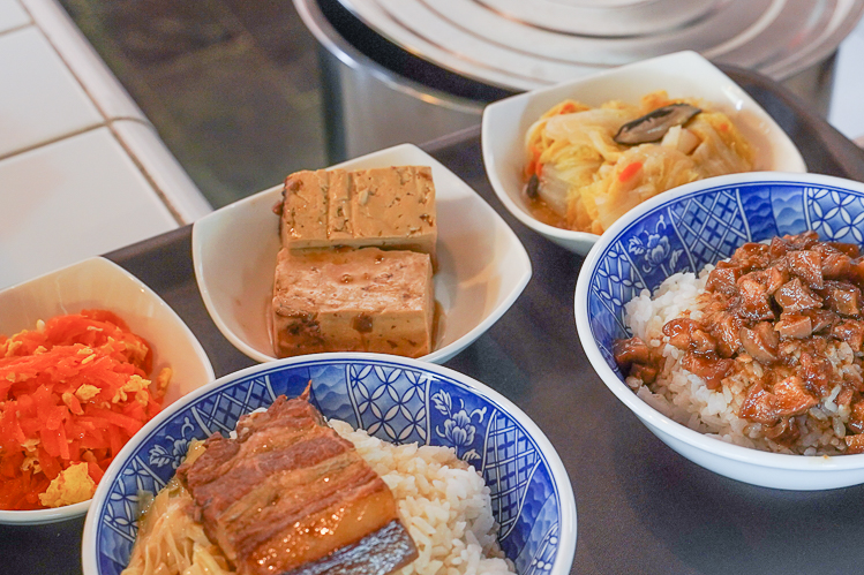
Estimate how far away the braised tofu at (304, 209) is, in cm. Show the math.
Endpoints: (304, 170), (304, 248)
Physical size ~ 3.0 cm
Apparent size = 248 - 170 = 78 px
Focal length ~ 1330 px
Distance from the camera = focal length * physical size / apparent size = 1330 * 3.0 / 78 = 51.2 cm
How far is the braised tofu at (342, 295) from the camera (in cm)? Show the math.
Endpoints: (271, 304), (434, 304)
Physical size ~ 6.1 cm
Apparent size = 434 - 271 = 163 px
Distance from the camera = focal length * physical size / apparent size = 1330 * 6.1 / 163 = 49.8 cm
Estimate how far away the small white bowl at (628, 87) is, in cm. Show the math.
Endpoints: (498, 197), (753, 99)
Physical size ~ 12.1 cm
Apparent size = sqrt((753 - 498)**2 + (197 - 99)**2) = 273 px
Distance from the camera = focal length * physical size / apparent size = 1330 * 12.1 / 273 = 58.9 cm
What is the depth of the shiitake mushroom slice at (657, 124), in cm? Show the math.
Endpoints: (618, 143), (696, 106)
Physical size ~ 3.7 cm
Apparent size = sqrt((696 - 618)**2 + (143 - 106)**2) = 86 px
Distance from the camera = focal length * physical size / apparent size = 1330 * 3.7 / 86 = 57.2 cm
